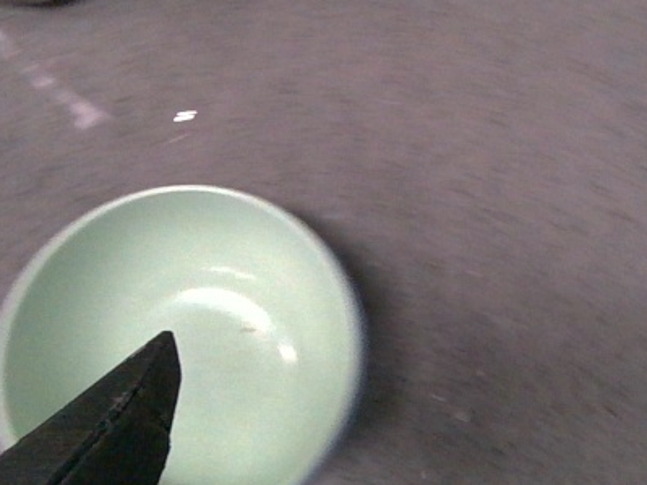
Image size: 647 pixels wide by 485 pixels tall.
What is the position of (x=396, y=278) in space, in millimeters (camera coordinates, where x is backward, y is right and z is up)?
(-321, 37, -17)

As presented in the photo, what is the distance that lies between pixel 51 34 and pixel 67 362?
23.3 cm

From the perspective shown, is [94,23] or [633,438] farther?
[94,23]

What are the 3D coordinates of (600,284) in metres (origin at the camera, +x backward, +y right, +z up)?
(-0.302, 0.134, -0.020)

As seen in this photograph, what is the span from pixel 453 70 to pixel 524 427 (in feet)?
0.640

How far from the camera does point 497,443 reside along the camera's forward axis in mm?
288

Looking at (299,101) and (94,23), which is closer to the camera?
(299,101)

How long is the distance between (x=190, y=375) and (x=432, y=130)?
17.6cm

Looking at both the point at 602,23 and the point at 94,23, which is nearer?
the point at 602,23

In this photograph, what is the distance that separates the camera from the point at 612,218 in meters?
0.312

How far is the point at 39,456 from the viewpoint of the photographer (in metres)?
0.077

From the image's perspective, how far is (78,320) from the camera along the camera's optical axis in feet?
0.954

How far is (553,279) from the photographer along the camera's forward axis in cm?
30.8

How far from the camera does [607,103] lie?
1.102ft

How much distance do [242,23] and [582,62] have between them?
20.4cm

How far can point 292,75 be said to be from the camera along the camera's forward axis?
1.228ft

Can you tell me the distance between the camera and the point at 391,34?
0.374 metres
